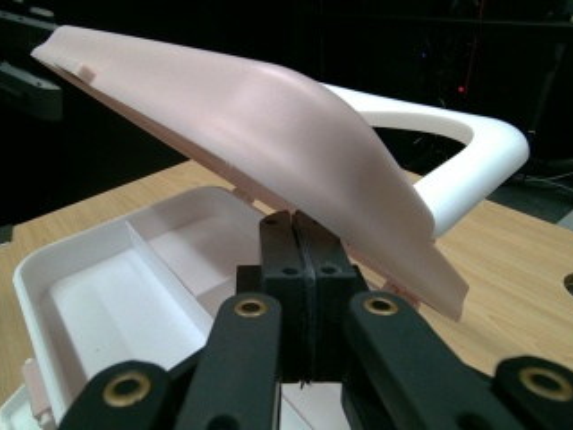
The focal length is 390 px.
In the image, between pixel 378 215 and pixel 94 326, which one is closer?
pixel 378 215

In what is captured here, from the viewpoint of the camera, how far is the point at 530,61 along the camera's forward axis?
68.98 inches

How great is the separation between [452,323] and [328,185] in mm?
318

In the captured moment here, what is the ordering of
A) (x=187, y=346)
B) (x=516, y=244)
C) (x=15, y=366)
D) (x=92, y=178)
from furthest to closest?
1. (x=92, y=178)
2. (x=516, y=244)
3. (x=15, y=366)
4. (x=187, y=346)

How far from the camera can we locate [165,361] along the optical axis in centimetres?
20.7

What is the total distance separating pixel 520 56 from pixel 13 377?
2091 mm

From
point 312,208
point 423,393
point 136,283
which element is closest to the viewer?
point 423,393

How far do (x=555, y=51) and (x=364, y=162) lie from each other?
205.2cm

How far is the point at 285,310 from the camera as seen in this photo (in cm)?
7.9

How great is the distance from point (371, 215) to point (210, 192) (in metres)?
0.233

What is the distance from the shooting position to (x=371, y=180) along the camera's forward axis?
0.291 feet

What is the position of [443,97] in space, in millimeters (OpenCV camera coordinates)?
(757, -570, 1936)

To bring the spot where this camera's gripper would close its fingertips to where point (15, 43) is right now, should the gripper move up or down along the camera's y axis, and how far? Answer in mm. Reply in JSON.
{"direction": "up", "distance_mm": 130}

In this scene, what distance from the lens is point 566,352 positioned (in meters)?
0.326

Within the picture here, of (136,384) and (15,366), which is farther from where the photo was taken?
(15,366)

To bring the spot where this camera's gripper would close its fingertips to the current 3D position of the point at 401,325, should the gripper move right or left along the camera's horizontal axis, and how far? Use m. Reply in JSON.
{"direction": "right", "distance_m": 0.018}

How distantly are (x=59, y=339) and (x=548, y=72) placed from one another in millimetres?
2086

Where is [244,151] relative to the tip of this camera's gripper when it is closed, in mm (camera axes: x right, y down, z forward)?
(-10, -20, -31)

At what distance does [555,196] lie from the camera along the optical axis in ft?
5.620

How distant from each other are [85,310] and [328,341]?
21.1 cm

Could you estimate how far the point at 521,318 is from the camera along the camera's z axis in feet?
1.168

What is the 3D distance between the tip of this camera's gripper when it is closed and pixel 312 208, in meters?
0.031

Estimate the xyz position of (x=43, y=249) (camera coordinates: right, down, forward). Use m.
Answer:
(-0.161, 0.023, 0.247)

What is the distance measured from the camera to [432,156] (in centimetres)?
190.2

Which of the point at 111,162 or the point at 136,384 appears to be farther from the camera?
the point at 111,162

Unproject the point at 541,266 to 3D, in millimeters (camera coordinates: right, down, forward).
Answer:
(258, 52, 411)

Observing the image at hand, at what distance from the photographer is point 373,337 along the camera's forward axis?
6.3 centimetres
